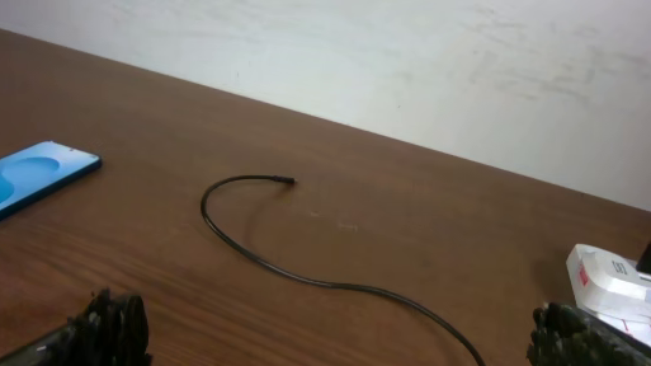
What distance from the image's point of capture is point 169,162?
1.565 ft

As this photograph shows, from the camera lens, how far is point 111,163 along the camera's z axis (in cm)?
45.7

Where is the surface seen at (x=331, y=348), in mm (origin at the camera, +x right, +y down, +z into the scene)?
(5, 117, 297)

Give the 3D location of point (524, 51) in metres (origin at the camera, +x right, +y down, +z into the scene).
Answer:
(0.261, -0.172, 0.517)

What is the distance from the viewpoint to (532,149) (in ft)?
1.877

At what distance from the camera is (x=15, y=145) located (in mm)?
461

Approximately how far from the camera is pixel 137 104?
59.4cm

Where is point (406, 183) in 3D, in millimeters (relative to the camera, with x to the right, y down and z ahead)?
(104, 1, 520)

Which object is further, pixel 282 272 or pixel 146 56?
pixel 146 56

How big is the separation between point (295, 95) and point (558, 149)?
39.9 centimetres

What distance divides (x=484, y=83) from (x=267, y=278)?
401mm

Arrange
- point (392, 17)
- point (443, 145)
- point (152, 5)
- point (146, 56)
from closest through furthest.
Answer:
point (392, 17)
point (443, 145)
point (152, 5)
point (146, 56)

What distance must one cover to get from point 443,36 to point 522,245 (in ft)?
0.955

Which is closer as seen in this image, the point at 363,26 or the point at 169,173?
the point at 169,173

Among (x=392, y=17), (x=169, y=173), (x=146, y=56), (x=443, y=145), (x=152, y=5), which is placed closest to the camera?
(x=169, y=173)

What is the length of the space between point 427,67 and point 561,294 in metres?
0.336

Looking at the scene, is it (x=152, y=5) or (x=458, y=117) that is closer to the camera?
(x=458, y=117)

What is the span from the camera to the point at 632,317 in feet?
1.041

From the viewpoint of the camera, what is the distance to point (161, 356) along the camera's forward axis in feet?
0.901

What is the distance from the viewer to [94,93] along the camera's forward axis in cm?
60.5

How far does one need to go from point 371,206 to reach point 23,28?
745 millimetres

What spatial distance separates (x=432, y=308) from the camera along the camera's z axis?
0.343m

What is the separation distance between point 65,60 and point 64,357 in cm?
77.7
